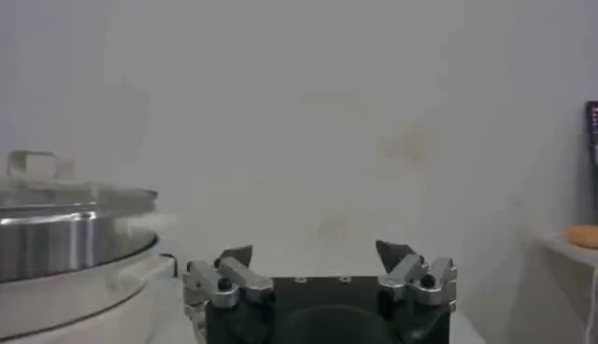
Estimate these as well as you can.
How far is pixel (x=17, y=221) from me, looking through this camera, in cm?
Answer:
Pixel (x=17, y=221) sits about 30.8 centimeters away.
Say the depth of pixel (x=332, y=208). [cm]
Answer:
Around 64.7 centimeters.
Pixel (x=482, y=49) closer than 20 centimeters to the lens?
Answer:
no
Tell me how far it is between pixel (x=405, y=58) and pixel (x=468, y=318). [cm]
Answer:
That's roughly 53.9 centimeters.
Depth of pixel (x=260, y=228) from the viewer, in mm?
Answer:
It's roughly 676 millimeters from the lens.
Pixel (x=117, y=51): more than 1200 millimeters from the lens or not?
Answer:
no
